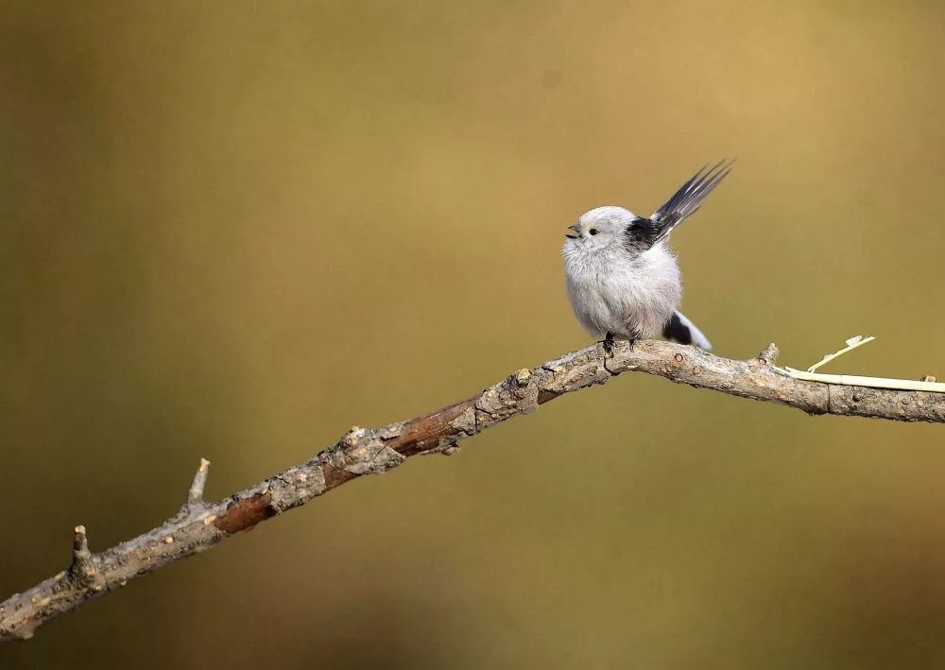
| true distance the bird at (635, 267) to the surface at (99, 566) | 259 millimeters |
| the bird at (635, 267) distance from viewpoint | 528 millimeters |
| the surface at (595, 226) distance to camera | 536 millimeters |
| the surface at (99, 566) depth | 518 millimeters |
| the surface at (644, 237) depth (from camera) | 535 millimeters |
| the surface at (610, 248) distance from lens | 534 millimeters |
